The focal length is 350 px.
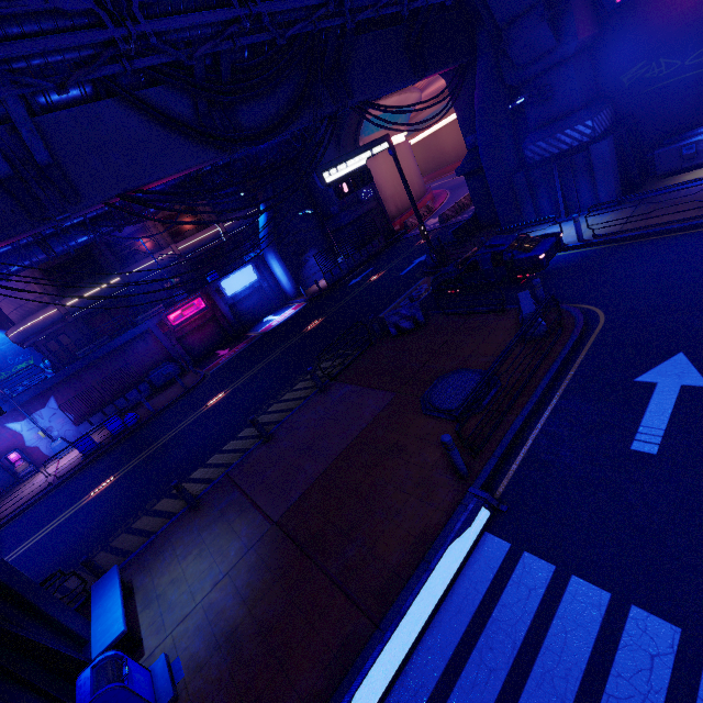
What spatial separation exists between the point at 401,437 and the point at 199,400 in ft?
49.9

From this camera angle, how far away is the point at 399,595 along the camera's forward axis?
5785 millimetres

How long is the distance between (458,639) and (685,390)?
613 cm

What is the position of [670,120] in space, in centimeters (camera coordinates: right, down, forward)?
(1389, -1006, 1530)

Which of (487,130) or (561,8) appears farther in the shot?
(487,130)

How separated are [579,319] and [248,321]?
27639 millimetres

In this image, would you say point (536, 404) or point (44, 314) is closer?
point (536, 404)

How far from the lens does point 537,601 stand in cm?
503

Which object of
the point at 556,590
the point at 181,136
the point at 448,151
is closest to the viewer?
the point at 556,590

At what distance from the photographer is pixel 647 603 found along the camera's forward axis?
14.7ft

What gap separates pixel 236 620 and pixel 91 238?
76.1 ft

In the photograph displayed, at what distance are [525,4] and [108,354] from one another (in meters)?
30.4

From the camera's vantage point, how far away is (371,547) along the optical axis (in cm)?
678

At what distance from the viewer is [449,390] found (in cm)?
961

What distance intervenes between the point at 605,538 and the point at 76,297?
37.3 feet

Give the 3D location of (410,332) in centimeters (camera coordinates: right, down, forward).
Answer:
(238, -78, 1426)

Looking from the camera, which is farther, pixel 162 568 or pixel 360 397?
pixel 360 397

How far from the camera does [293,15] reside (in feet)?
25.8

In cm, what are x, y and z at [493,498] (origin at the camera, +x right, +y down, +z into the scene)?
(264, 272, 653)

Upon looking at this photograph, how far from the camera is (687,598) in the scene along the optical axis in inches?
171

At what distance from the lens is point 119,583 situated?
325 inches

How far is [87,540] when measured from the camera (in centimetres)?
1262

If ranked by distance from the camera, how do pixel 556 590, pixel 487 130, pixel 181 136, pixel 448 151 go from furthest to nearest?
pixel 448 151
pixel 487 130
pixel 181 136
pixel 556 590
